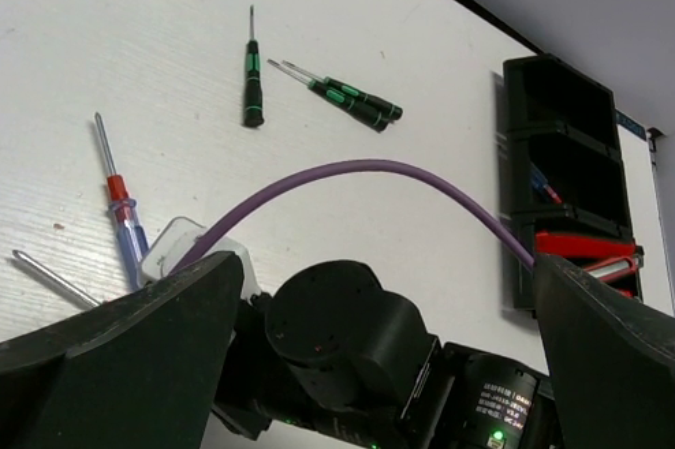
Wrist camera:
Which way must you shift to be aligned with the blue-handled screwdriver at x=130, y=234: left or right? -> left
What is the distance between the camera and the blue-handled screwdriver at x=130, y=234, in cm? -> ~42 centimeters
